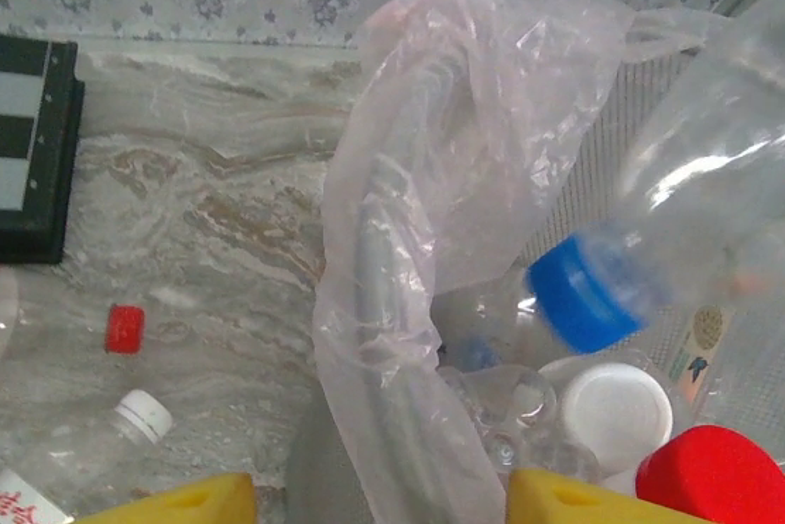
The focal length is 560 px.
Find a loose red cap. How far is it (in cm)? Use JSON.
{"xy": [126, 326], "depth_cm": 33.8}
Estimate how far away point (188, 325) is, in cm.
39.5
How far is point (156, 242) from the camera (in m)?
0.42
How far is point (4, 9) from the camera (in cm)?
47.2
